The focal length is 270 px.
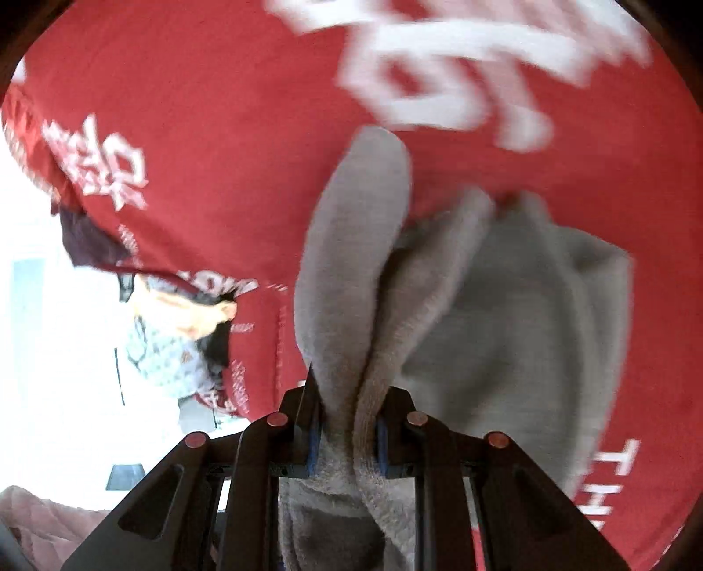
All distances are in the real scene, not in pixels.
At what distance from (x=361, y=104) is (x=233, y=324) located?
0.94 meters

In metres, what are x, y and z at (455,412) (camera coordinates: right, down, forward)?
(0.063, 0.065, 0.137)

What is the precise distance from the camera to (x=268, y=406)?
66.6cm

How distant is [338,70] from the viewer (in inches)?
4.49

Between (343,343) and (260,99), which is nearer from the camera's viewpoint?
(343,343)

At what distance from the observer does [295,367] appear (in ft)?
1.71

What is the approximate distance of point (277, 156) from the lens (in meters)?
0.20

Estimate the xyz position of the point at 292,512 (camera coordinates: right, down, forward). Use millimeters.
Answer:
(-29, 115, 111)

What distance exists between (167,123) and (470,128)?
239 mm

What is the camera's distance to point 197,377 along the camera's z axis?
0.98 meters

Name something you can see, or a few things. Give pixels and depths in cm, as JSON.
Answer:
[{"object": "grey garment", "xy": [505, 316], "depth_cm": 13.2}, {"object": "person", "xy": [175, 333], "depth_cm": 92.8}]

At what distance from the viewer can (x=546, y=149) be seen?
0.13 meters

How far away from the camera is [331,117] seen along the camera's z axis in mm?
150

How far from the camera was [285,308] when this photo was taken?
61.1 centimetres

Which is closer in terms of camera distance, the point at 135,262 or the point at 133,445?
the point at 135,262

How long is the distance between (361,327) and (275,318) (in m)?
0.59

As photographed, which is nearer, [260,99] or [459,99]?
[459,99]

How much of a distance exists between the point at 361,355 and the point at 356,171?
8.8 centimetres
